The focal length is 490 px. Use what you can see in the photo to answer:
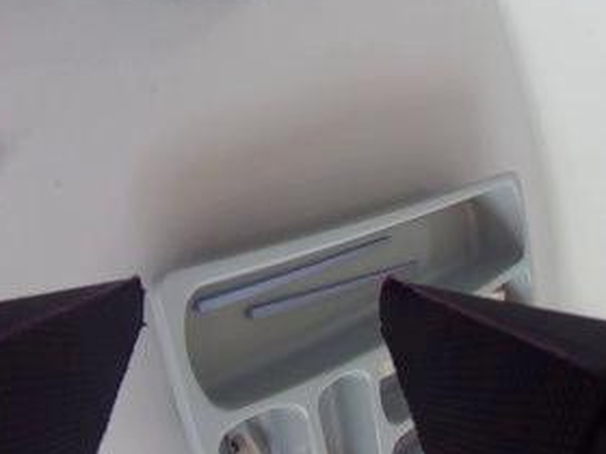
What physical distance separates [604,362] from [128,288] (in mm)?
90

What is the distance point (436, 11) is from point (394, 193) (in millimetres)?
232

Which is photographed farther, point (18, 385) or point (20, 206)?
point (20, 206)

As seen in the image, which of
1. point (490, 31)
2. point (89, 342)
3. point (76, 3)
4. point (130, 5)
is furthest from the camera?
point (490, 31)

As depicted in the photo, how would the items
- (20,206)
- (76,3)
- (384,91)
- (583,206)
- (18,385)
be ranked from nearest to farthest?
1. (18,385)
2. (20,206)
3. (76,3)
4. (384,91)
5. (583,206)

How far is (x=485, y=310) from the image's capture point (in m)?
0.078

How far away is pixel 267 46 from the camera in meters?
0.330

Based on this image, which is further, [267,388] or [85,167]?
[267,388]

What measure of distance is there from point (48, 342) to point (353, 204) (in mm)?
318

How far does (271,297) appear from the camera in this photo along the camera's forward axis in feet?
1.034

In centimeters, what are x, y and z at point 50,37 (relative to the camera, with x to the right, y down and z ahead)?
(-13.8, -10.1, 23.0)

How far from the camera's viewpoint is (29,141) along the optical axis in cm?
22.3

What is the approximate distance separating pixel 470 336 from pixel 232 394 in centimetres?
21.8

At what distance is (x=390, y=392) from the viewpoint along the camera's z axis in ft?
1.158

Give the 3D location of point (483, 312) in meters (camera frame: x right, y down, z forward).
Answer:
(0.029, 0.014, 0.076)

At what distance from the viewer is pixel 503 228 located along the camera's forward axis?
455 millimetres

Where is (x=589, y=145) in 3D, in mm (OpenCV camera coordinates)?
(399, -99, 593)

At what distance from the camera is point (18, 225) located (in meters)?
0.218

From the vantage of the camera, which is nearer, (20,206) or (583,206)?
(20,206)

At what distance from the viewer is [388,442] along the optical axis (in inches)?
12.39

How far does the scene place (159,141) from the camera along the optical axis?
0.895 feet

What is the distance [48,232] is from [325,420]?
0.715ft

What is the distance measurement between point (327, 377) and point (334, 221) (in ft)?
0.390
